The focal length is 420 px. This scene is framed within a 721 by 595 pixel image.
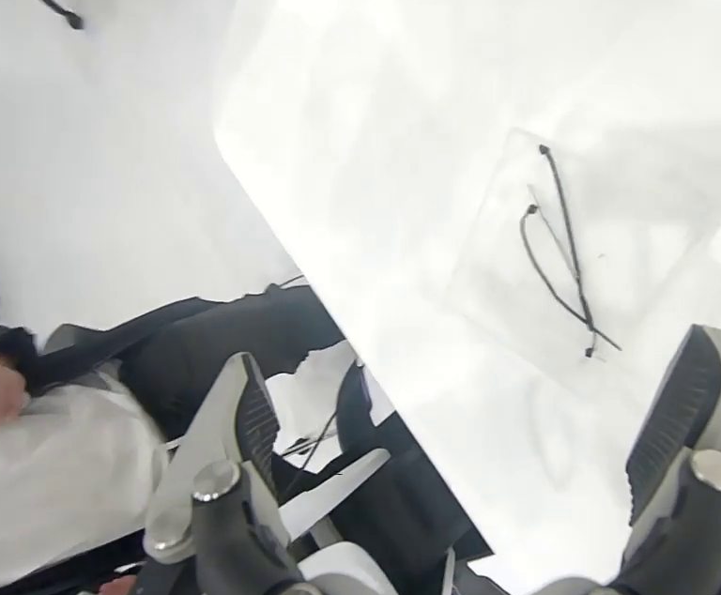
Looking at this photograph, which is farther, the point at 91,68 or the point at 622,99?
the point at 91,68

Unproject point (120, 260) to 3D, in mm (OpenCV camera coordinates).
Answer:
(-1100, -162, 2363)

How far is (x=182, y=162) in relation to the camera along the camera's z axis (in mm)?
1823

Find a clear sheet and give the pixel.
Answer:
(647, 192)

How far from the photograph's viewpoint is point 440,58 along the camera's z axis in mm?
228

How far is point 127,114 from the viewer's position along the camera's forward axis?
2.022m

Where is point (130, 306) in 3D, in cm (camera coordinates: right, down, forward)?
(-109.5, 6.2, 241.8)

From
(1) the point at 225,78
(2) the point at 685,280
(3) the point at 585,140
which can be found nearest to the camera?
(2) the point at 685,280

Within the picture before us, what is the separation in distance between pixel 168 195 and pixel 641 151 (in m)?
1.999

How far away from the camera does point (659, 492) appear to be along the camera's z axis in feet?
0.212

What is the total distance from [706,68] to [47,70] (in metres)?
2.913

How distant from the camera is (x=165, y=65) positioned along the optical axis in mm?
1770

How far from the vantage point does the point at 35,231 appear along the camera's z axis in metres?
3.052

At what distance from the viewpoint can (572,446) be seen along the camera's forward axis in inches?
8.35

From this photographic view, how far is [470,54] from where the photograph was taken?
0.706ft

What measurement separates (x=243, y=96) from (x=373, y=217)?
15.3cm

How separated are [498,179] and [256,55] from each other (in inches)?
8.40

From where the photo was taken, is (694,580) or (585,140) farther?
(585,140)
